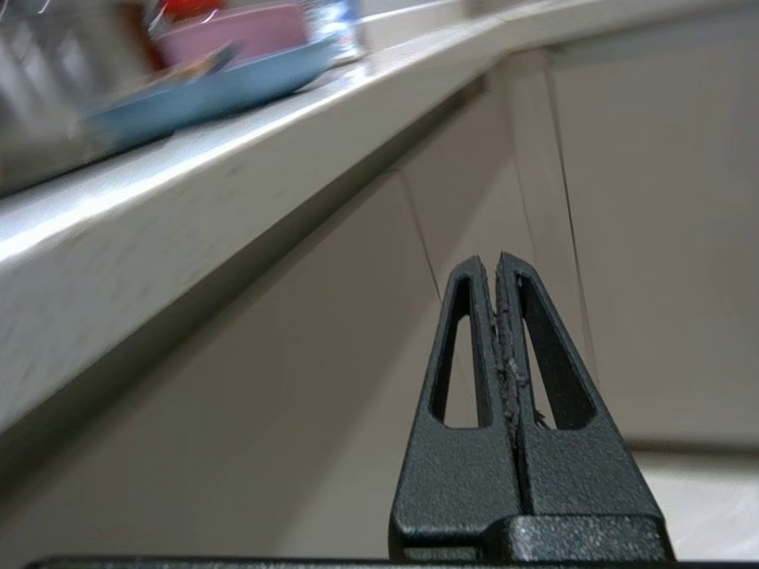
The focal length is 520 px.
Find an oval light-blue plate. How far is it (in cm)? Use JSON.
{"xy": [157, 120], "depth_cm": 34.3}
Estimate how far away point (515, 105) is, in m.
0.70
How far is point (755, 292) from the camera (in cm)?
76.7
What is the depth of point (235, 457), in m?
0.26
